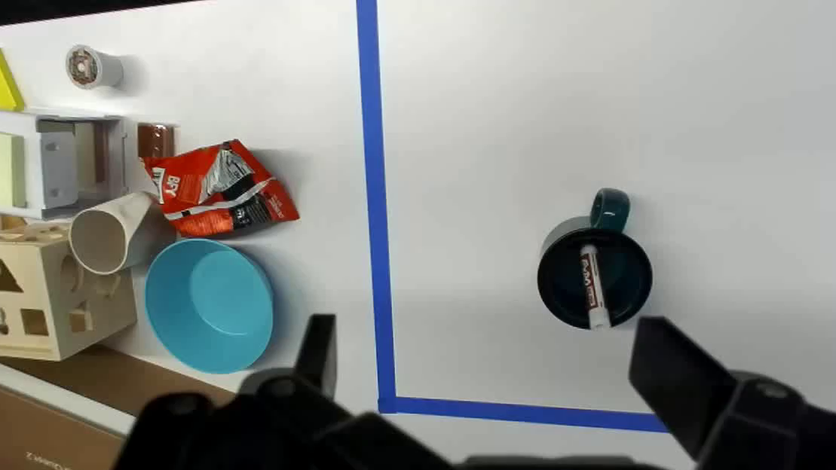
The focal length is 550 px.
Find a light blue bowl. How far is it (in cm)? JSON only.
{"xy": [208, 285], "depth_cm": 75.2}
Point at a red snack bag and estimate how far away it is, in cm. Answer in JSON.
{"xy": [221, 193], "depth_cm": 64.3}
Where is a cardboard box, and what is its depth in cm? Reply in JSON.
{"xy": [33, 416], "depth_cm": 69.9}
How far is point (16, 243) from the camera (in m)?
0.67
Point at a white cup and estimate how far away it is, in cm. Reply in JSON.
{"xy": [120, 232], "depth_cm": 71.2}
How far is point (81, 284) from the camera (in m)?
0.72
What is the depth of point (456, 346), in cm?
68.5
